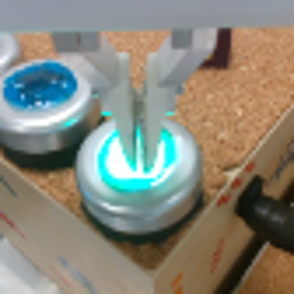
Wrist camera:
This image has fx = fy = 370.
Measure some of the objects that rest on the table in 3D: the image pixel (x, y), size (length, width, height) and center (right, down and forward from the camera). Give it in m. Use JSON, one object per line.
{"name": "silver button light", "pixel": [120, 197], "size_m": [0.063, 0.057, 0.039], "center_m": [-0.003, 0.019, 0.198]}

